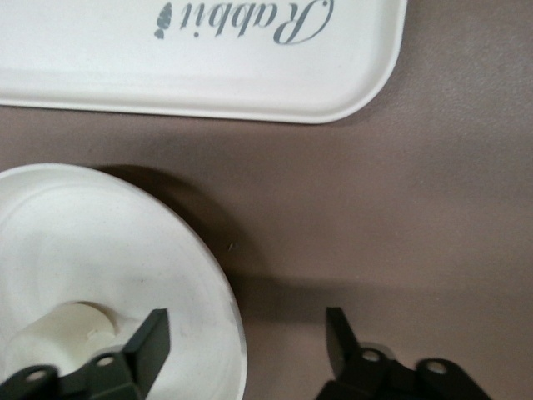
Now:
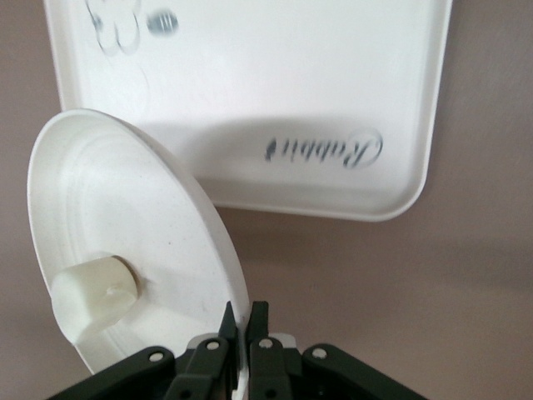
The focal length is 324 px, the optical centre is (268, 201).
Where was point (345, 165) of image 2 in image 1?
[277, 38]
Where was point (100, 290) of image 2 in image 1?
moved
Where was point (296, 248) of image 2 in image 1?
[209, 181]
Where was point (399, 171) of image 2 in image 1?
[358, 43]
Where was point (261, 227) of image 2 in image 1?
[156, 150]
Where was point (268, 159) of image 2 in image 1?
[161, 33]
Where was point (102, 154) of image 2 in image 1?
out of view
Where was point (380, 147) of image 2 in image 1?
[330, 8]
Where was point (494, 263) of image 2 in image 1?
[493, 189]
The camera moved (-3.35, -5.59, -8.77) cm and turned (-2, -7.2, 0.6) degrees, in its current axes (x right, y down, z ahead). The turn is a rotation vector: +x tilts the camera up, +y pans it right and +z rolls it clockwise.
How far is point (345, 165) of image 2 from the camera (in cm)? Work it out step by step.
Match in image 1: (277, 38)
Lens distortion: small
Corrected for the turn = (277, 38) rotated by (2, 7.2, -0.6) degrees = (317, 21)
Parallax in y = 21 − 165 = -144 px
Pixels from centre = 21 − 201 = -180 px
Depth = (focal length × move down − pixels from centre × move ahead) ÷ parallax = (324 × (-5.59) − (-180) × (-8.77)) ÷ (-144) = (-1811.16 − 1578.6) ÷ (-144) = -3389.76 ÷ (-144) = 23.5 cm
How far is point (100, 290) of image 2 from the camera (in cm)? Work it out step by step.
Match in image 1: it moved, so can't triangulate
Depth ≈ 18.4 cm
